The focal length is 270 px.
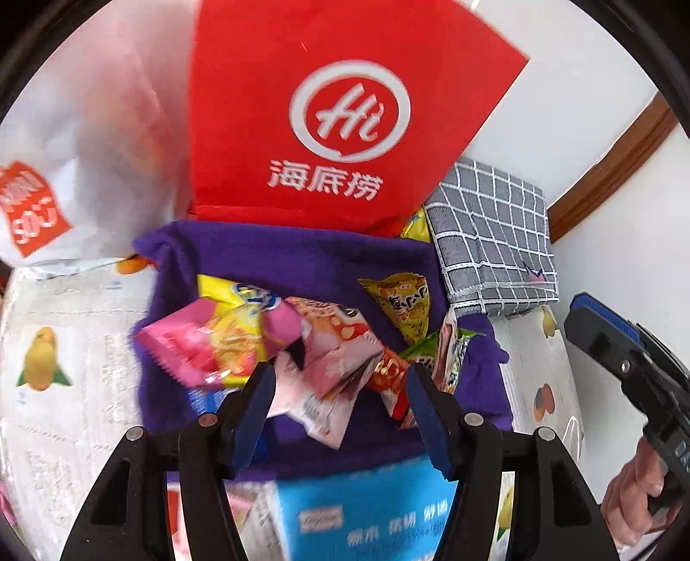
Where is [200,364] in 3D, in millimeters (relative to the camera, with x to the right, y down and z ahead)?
(-94, 44, 158)

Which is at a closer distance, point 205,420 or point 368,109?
point 205,420

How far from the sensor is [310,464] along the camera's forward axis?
15.7 centimetres

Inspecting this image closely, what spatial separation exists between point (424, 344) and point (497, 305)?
4.42 inches

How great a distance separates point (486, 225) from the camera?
0.319m

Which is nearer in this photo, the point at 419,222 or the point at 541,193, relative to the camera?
the point at 419,222

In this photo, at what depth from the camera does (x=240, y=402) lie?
83 millimetres

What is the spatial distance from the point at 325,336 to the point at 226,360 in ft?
0.224

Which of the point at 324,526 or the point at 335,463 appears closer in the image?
the point at 324,526

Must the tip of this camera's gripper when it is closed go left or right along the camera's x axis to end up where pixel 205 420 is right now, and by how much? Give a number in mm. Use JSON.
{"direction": "left", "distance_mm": 43}

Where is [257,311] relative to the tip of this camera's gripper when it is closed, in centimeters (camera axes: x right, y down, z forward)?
(-5.3, -2.7, 3.7)

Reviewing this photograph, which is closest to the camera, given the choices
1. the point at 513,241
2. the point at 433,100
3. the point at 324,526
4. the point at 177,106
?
the point at 324,526

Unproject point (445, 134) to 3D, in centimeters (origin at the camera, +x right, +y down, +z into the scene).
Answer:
(8.5, -13.2, 17.0)

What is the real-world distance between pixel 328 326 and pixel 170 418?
0.430ft

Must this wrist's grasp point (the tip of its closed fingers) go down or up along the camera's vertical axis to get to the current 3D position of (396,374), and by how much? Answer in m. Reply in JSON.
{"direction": "down", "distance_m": 0.024}

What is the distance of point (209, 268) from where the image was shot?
8.70 inches

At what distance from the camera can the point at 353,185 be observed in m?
0.213

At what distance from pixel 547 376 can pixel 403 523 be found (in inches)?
13.90

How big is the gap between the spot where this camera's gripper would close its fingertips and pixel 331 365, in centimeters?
3.2

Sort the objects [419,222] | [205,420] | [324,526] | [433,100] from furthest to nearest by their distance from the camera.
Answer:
[419,222] > [433,100] > [324,526] > [205,420]

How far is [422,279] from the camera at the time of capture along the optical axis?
0.217 m

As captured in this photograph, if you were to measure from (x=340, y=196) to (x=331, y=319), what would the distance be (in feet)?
0.367

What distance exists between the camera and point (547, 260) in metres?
0.389

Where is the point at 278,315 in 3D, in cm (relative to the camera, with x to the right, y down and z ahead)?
(-4.4, 1.1, 19.0)

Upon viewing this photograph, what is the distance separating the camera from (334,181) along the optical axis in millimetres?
205

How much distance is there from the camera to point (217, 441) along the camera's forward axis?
0.219 ft

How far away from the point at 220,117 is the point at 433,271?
0.257 m
